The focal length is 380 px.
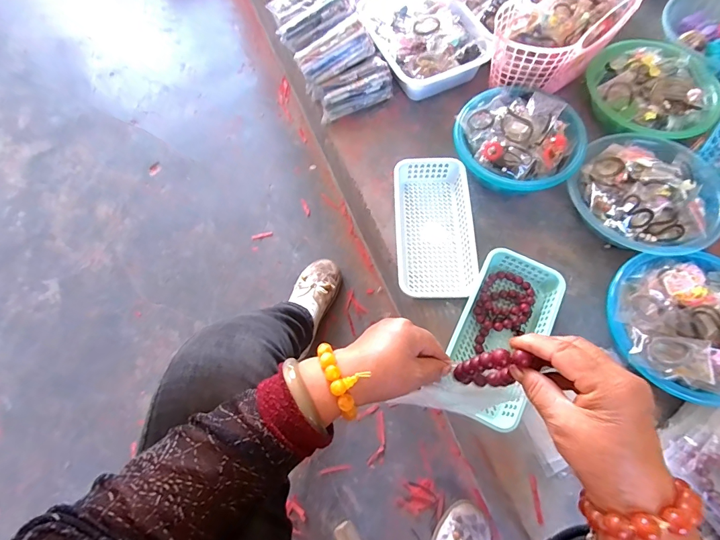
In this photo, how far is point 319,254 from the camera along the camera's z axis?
2.954 feet

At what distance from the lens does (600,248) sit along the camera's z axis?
2.212ft

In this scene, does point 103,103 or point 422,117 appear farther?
point 103,103

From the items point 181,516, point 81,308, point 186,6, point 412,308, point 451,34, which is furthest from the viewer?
point 186,6

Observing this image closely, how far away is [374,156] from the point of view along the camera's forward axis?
0.78 metres

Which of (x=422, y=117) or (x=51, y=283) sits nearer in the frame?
(x=422, y=117)

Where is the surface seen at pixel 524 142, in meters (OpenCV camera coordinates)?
(0.286, -0.223, 0.666)

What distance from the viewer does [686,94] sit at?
27.46 inches

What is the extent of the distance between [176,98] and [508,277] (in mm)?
1019

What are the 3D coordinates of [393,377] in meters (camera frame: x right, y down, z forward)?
(0.029, 0.090, 0.322)

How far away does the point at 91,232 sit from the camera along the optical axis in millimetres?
939

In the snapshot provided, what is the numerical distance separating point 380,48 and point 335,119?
17.0cm

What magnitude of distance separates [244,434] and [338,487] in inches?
20.25

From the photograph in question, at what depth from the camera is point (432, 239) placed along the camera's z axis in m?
0.70

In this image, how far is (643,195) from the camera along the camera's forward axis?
61.7cm

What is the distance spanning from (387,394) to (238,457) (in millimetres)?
125

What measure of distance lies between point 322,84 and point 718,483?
2.861 ft

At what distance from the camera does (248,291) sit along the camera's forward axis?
85.4 cm

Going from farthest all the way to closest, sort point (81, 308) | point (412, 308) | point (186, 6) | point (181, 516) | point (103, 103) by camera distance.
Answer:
point (186, 6), point (103, 103), point (81, 308), point (412, 308), point (181, 516)

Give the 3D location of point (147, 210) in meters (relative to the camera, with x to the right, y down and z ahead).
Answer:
(-0.524, -0.146, 0.943)

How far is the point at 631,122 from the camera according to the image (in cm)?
71.2

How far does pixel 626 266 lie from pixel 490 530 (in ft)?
1.64

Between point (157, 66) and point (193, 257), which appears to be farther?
point (157, 66)
